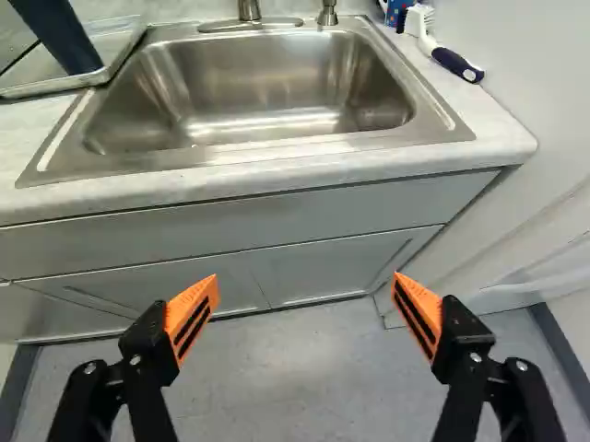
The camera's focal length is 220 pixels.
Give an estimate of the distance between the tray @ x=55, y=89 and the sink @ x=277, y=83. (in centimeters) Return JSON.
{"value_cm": 45.7}

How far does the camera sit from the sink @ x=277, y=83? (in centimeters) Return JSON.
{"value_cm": 59.9}

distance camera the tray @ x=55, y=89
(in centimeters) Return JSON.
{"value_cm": 37.5}

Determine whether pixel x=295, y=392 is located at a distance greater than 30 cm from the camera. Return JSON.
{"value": true}

